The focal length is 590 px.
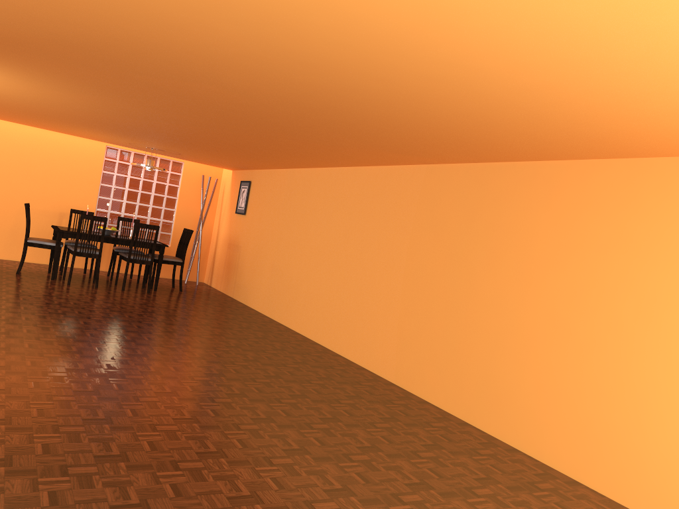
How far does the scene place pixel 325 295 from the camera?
18.5ft

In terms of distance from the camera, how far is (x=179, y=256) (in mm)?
7659

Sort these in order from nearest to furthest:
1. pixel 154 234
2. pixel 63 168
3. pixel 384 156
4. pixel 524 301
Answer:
pixel 524 301, pixel 384 156, pixel 63 168, pixel 154 234

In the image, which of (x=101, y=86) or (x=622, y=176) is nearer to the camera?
(x=622, y=176)

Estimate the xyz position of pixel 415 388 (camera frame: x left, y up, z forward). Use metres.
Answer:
(-0.56, -0.98, 4.31)

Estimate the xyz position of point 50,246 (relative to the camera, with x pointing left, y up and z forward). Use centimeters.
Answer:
(329, 9, 670)

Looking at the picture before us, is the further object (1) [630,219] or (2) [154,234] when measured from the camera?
(2) [154,234]

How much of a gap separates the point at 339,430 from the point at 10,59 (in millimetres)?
2798

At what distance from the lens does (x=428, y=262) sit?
4380 millimetres

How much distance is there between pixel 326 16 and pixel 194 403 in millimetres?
2239

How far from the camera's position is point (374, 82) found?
98.0 inches

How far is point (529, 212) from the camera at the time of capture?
3610 millimetres

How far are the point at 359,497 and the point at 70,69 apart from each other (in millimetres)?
2771

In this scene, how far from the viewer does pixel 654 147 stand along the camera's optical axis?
9.04 feet

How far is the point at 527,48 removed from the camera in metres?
1.80

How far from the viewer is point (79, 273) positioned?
754cm

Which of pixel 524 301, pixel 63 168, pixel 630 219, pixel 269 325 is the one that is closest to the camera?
pixel 630 219

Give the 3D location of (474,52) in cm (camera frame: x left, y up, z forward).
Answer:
(-44, 66, 191)

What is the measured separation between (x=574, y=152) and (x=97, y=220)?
204 inches

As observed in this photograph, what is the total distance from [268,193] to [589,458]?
5.02m

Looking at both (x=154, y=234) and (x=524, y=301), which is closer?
(x=524, y=301)

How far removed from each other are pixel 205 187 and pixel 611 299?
22.2 feet

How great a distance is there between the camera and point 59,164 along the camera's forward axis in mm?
7763
